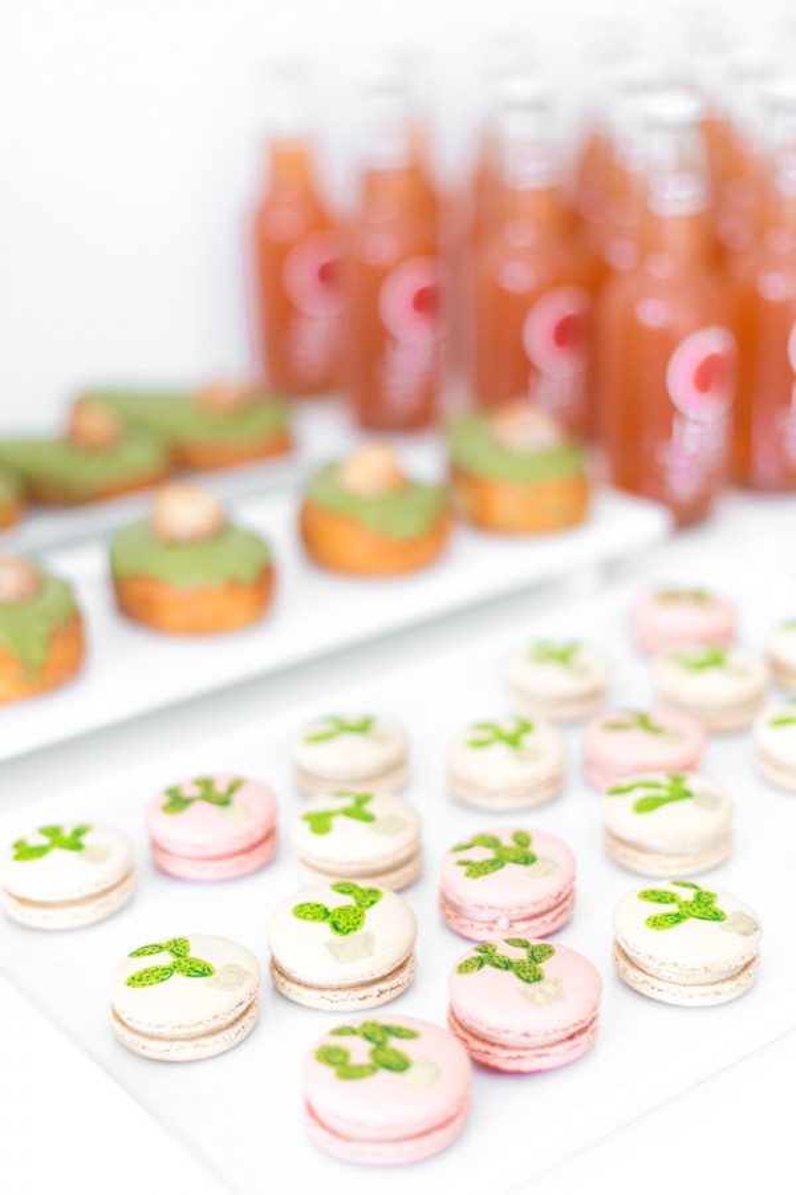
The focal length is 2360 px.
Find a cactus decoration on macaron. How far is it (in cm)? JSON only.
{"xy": [376, 1053], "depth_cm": 66.6}
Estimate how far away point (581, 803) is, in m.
0.795
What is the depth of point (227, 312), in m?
1.149
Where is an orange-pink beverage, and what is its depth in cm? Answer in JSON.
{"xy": [669, 335], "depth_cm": 95.0}
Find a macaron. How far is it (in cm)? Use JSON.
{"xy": [386, 1090], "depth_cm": 65.5}
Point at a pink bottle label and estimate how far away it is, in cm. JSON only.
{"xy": [698, 412], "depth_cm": 96.3}
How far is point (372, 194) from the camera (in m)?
1.052
